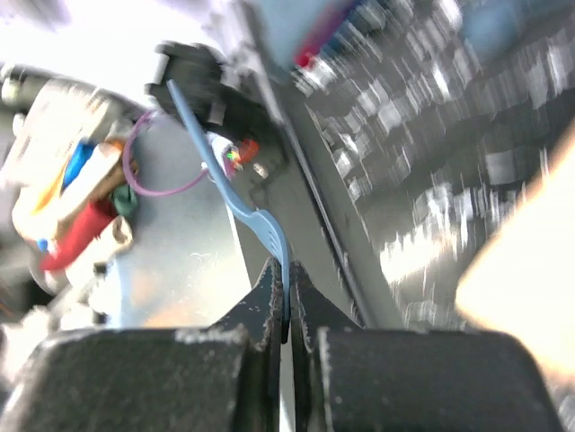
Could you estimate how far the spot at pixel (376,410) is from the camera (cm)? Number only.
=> 3.0
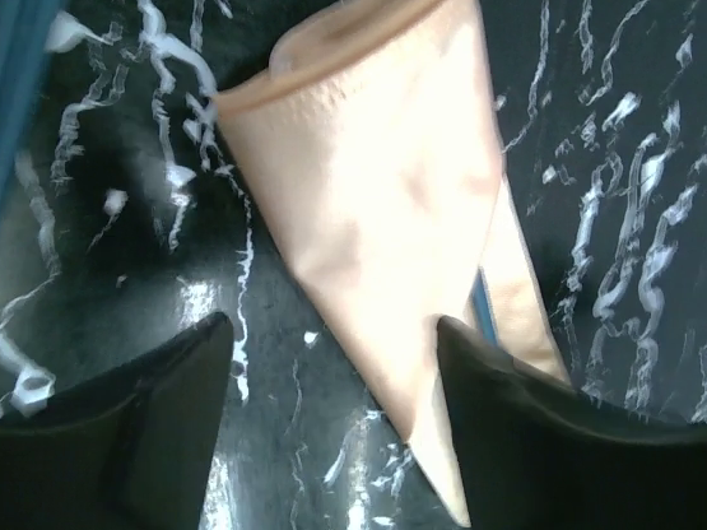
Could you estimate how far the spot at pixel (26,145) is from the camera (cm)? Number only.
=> 13.6
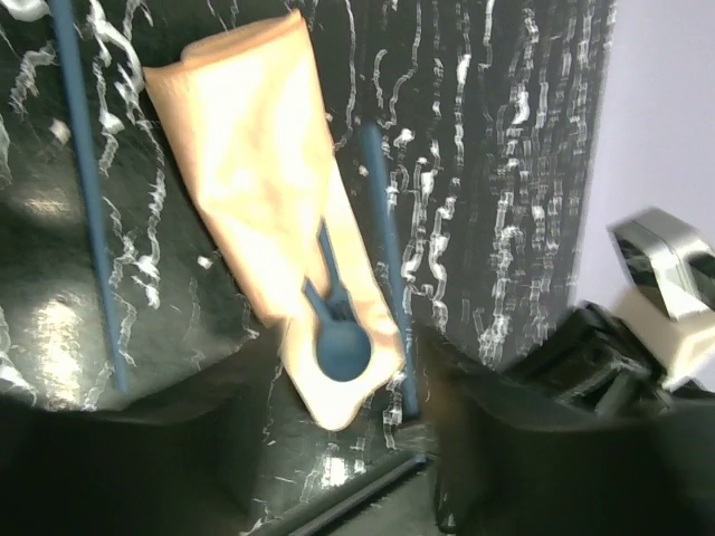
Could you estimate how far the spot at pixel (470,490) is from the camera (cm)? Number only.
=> 7.3
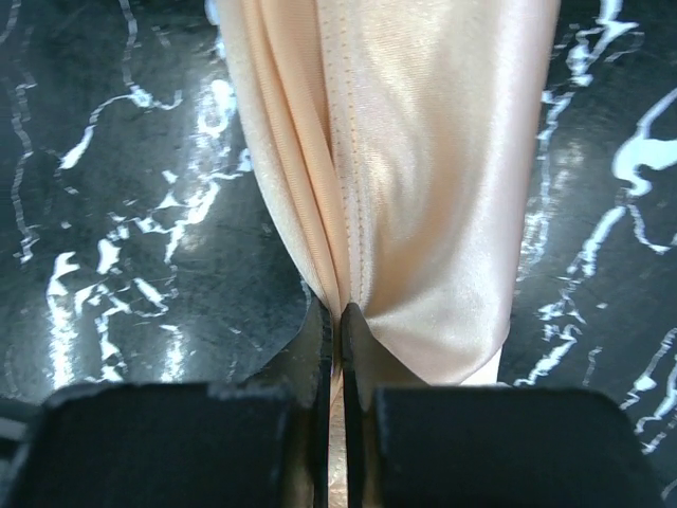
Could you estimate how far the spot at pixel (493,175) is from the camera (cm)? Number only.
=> 11.9
